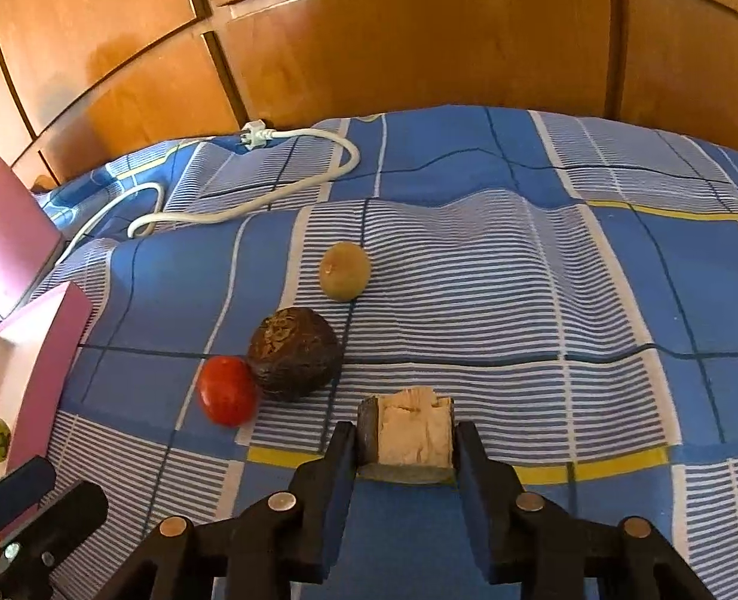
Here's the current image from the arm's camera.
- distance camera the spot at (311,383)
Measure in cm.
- Approx. 14.1 cm.
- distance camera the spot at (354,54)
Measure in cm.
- Approx. 29.4 cm.
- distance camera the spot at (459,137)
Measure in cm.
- Approx. 25.9 cm.
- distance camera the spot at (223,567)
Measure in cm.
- Approx. 6.1 cm.
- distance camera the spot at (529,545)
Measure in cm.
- Approx. 5.9 cm.
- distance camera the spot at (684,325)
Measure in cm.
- Approx. 12.5 cm.
